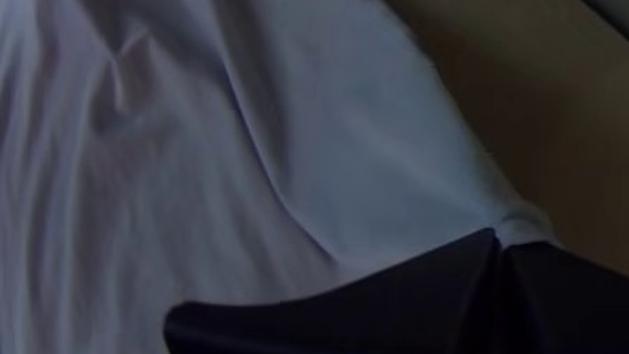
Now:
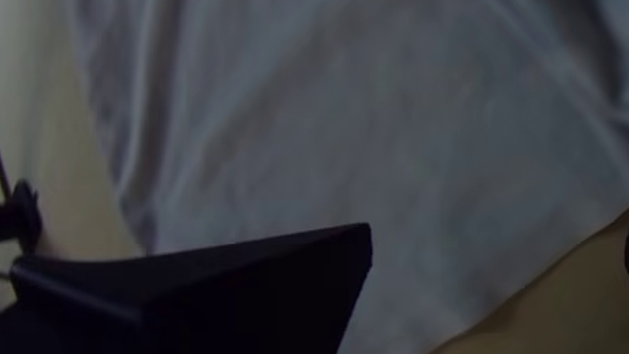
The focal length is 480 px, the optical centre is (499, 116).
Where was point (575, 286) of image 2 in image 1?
out of view
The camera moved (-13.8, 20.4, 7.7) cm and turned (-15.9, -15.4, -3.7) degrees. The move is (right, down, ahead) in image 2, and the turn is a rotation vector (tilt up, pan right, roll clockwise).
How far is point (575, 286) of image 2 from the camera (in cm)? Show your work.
Same point in image 1: out of view, so can't triangulate
Estimated depth ≈ 16.9 cm
